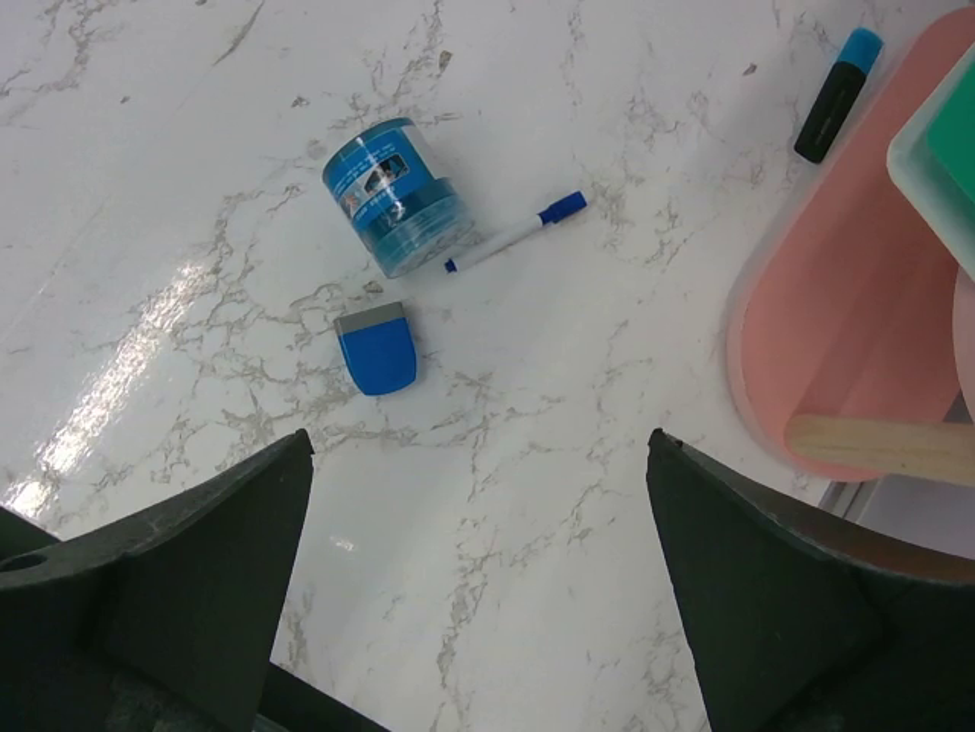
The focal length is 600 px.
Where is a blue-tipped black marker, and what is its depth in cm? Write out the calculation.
Location: (837, 95)
Edge pixels: (805, 157), (870, 31)
Size in the image = sqrt((870 - 805)^2 + (157 - 31)^2) = 142 px
True size: about 10.9 cm
Distance from the camera = focal length * true size / size in the image = 600 * 10.9 / 142 = 46.1 cm
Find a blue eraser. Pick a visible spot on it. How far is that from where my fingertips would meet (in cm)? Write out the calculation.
Where the fingertips would meet: at (477, 450), depth: about 14.9 cm
Blue eraser: at (377, 345), depth: about 36.2 cm
Ahead = object depth - fingertip depth = 36.2 - 14.9 = 21.3 cm
Right of the fingertips: about -6.3 cm
Down from the fingertips: about -3.4 cm
Distance = sqrt(ahead^2 + right^2 + down^2) = sqrt(21.3^2 + (-6.3)^2 + (-3.4)^2) = 22.5 cm
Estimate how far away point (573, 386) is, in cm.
40.7
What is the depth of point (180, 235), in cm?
36.4
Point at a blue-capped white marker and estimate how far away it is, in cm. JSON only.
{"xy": [517, 232], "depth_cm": 40.0}
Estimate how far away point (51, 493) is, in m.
0.347
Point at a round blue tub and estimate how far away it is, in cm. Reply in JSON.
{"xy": [392, 197], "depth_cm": 32.8}
